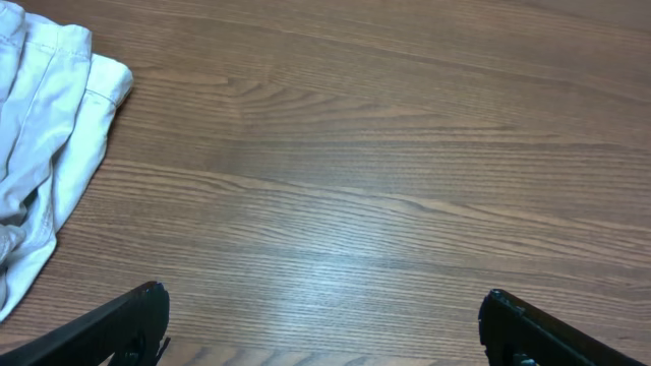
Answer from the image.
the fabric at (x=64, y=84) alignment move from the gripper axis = 23.4cm left / 2.3cm up
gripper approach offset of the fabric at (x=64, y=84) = 23.0cm
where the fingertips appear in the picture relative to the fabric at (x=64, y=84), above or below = below
